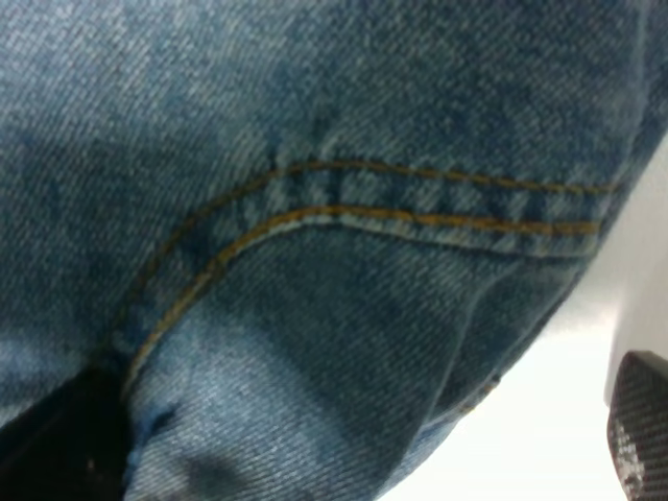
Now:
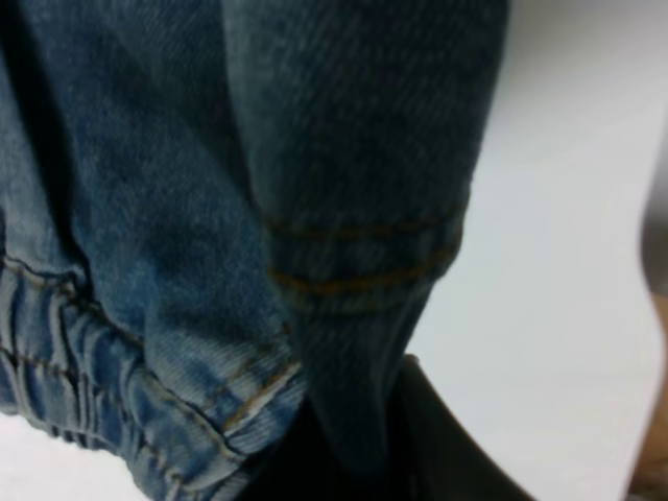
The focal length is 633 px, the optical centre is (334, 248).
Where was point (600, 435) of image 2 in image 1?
out of view
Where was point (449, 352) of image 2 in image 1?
out of view
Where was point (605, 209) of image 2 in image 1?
out of view
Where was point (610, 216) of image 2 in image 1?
out of view
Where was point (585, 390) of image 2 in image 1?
out of view
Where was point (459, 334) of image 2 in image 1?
out of view
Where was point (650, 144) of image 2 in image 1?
out of view
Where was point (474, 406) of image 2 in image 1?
out of view
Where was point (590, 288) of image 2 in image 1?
out of view
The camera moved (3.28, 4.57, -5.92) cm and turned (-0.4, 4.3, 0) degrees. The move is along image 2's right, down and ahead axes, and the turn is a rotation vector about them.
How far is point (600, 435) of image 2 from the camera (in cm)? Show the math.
In image 1: out of view, so can't triangulate
Estimated depth ≈ 23.7 cm
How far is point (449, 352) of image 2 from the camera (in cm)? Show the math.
In image 1: out of view, so can't triangulate
Estimated depth ≈ 21.6 cm
